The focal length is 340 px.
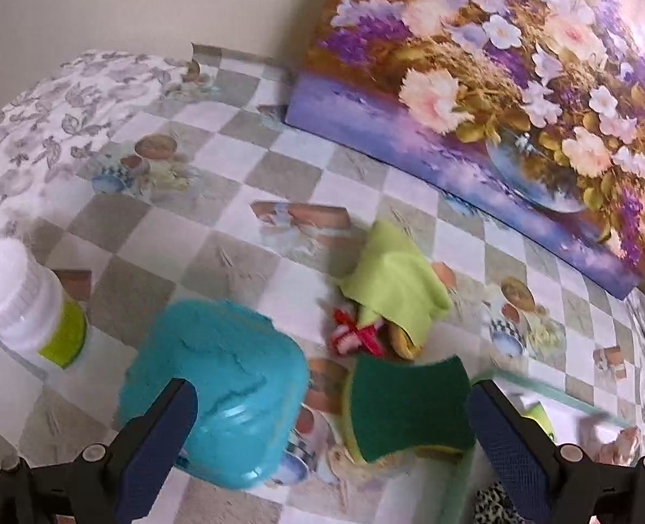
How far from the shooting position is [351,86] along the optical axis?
0.35 meters

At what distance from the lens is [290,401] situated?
0.15 m

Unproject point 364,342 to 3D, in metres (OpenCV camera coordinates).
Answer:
(0.031, 0.059, 0.240)

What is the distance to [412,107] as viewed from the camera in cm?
34.5

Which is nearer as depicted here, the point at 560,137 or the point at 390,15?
the point at 390,15

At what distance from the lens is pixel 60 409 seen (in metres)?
0.17

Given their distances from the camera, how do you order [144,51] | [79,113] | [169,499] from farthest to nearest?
[144,51] → [79,113] → [169,499]

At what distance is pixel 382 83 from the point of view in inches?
13.23

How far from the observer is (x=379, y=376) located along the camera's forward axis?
0.726ft

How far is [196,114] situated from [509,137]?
37.8 cm

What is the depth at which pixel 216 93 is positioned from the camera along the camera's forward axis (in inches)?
15.99

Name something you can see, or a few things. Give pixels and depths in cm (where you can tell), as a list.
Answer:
- white bottle [24, 306]
- teal plastic box [222, 393]: 13.8 cm
- green-topped yellow sponge [408, 415]: 21.0 cm
- lime cloth [393, 281]: 25.0 cm

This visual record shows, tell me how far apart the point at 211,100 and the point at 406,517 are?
49.9cm

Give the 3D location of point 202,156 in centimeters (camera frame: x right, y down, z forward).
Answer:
(-12.8, -11.4, 33.3)

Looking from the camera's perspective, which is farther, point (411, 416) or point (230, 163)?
point (230, 163)

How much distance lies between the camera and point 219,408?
0.438ft

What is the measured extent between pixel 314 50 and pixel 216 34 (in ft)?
0.69

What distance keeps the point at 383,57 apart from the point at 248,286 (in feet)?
0.92
